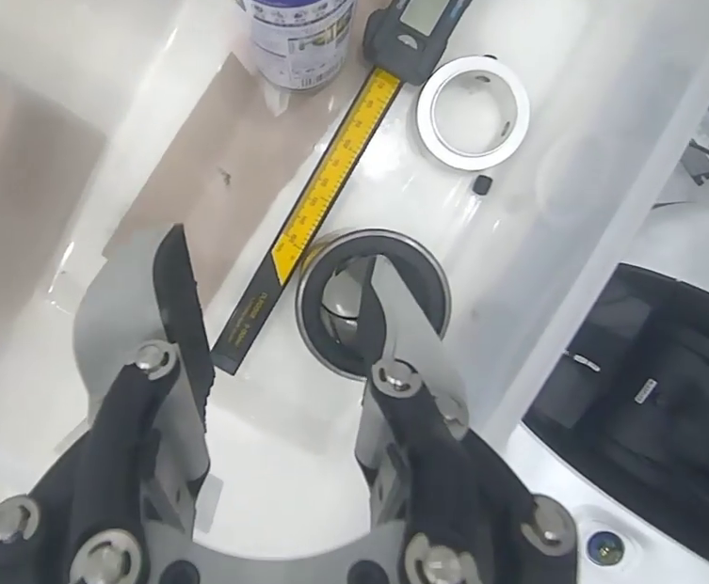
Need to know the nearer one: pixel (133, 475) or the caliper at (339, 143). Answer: pixel (133, 475)
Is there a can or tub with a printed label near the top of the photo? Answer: Yes, a container with a purple and white label is partly in view at the top.
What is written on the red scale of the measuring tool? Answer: The scale on the measuring tool is yellow, not red, and its markings are too small to read clearly.
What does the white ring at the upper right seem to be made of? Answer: It looks like smooth metal or plastic.
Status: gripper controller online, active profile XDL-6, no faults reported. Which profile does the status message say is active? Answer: XDL-6
